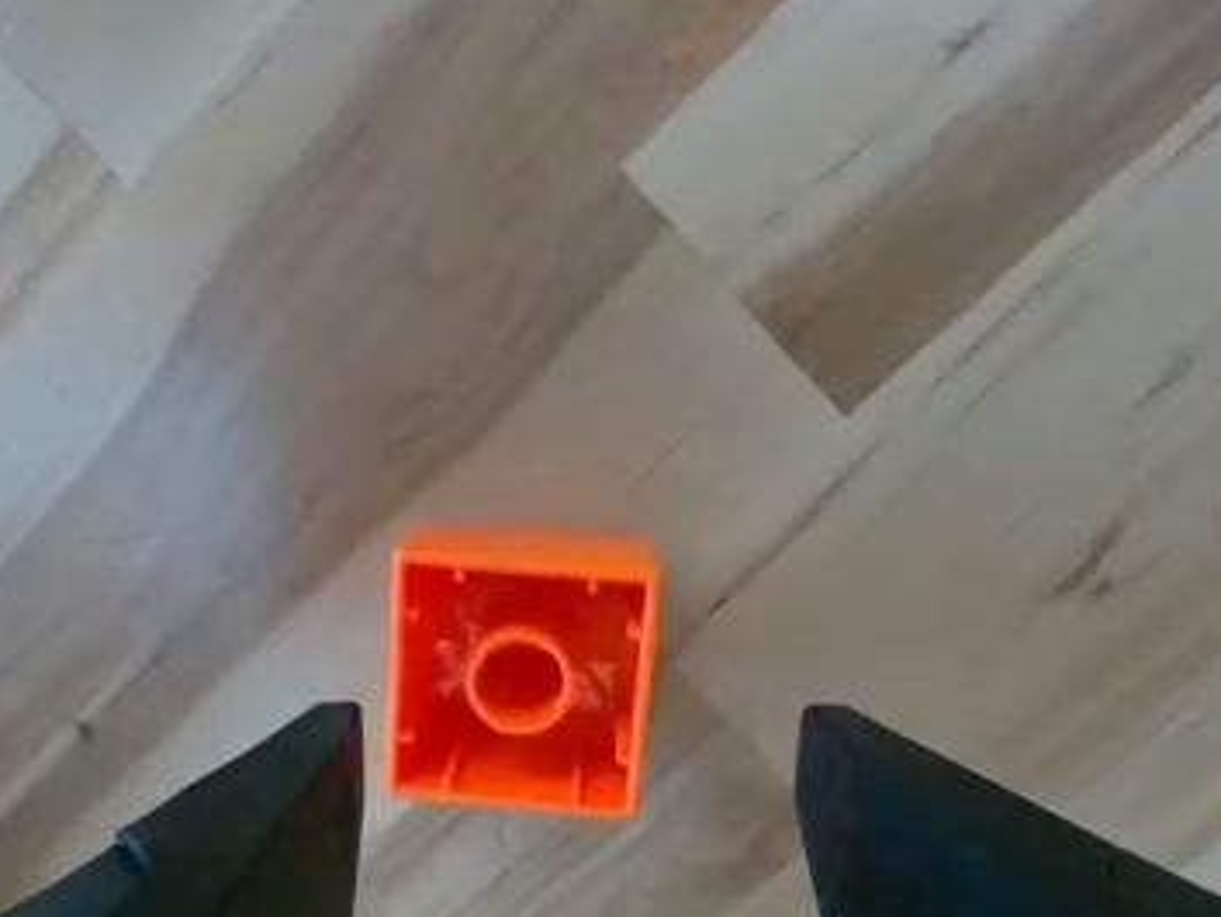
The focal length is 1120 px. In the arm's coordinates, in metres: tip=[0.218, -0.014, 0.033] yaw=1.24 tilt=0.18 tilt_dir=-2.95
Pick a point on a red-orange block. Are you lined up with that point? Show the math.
Red-orange block: at (524, 669)
Going straight down, the gripper lands at: (600, 670)
Error right in the image ~ -0.010 m
Error up in the image ~ -0.001 m
Image right, in the arm's axes = (cos(yaw), sin(yaw)) = (cos(1.24), sin(1.24)) = (0.325, 0.946)
Image up, in the arm's axes = (-sin(yaw), cos(yaw)) = (-0.946, 0.325)
Move = error right * image right + error up * image up = -0.010 * (0.325, 0.946) + (-0.001) * (-0.946, 0.325) = (-0.002, -0.010) m
New position = tip + move = (0.218, -0.014) + (-0.002, -0.010) = (0.216, -0.024) m
Distance to move = sqrt((-0.002)**2 + (-0.010)**2) = 0.010 m
Lined up (within 0.02 m)? 0.010 < 0.02, so yes
